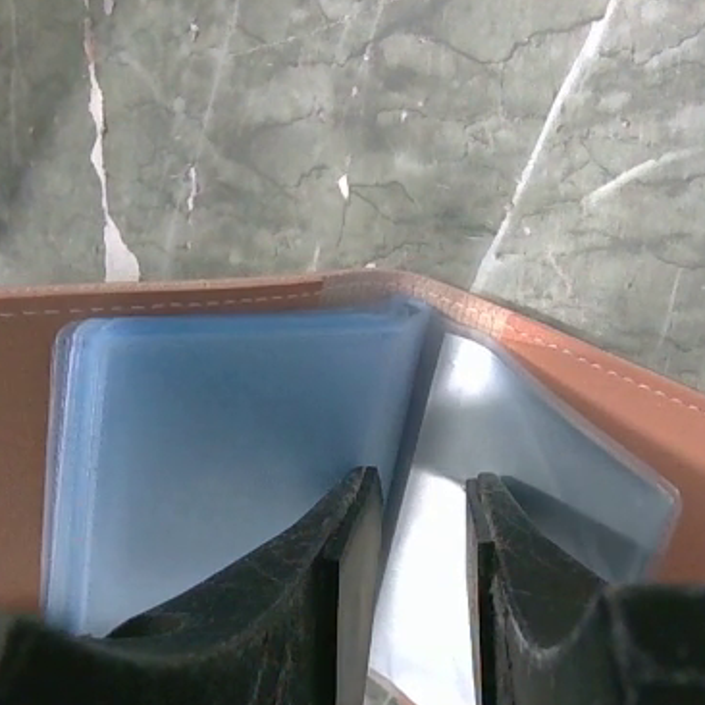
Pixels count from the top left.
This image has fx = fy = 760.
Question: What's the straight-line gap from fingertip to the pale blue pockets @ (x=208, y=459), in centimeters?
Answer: 4.4

